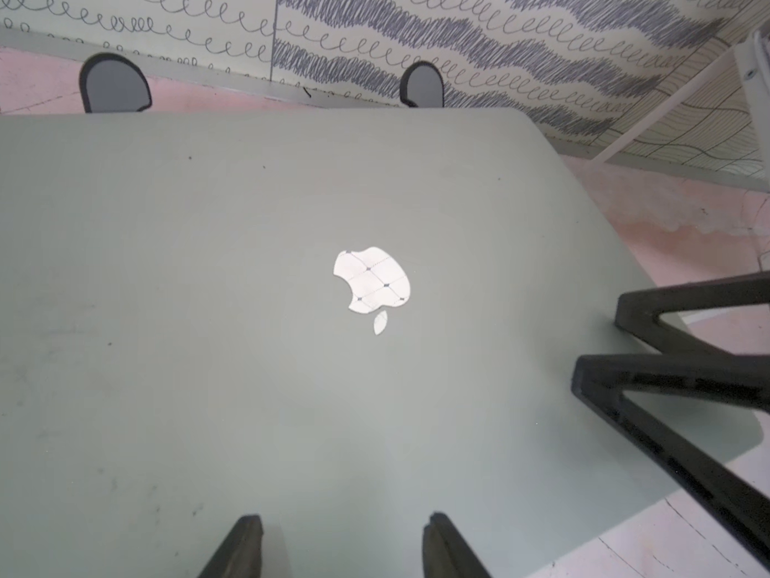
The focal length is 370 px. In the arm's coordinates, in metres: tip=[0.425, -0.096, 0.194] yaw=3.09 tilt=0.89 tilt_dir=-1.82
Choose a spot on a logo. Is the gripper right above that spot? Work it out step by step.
Logo: pixel (377, 280)
Going straight down, the gripper lands at: (333, 530)
Gap right in the picture ≈ 0.020 m
Gap up in the picture ≈ 0.084 m
Picture right, in the arm's axes = (cos(yaw), sin(yaw)) = (cos(3.09), sin(3.09)) = (-0.999, 0.052)
Picture up, in the arm's axes = (-sin(yaw), cos(yaw)) = (-0.052, -0.999)
Move = gap right * picture right + gap up * picture up = 0.020 * (-0.999, 0.052) + 0.084 * (-0.052, -0.999) = (-0.024, -0.083) m
Goal = tip + move = (0.425, -0.096) + (-0.024, -0.083) = (0.401, -0.179) m
Length of the move = sqrt((-0.024)^2 + (-0.083)^2) = 0.086 m
Lined up (within 0.02 m)? 0.086 >= 0.02, so no
